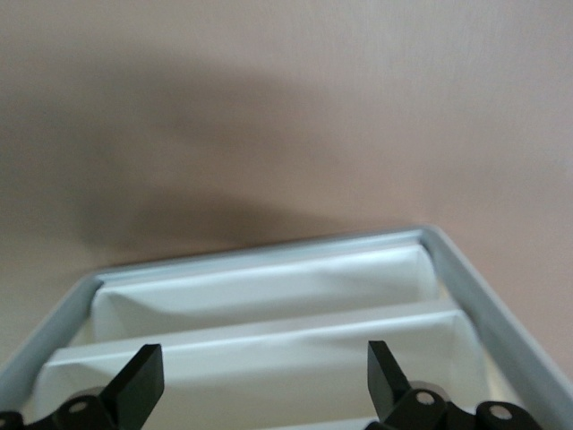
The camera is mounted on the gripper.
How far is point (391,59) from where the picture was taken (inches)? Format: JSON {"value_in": 8}
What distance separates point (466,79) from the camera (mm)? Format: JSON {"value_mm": 220}
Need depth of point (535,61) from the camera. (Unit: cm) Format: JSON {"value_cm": 22}
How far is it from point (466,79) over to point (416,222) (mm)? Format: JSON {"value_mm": 105}
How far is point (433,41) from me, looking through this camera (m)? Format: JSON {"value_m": 0.21}
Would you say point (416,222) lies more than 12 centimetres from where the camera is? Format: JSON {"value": true}
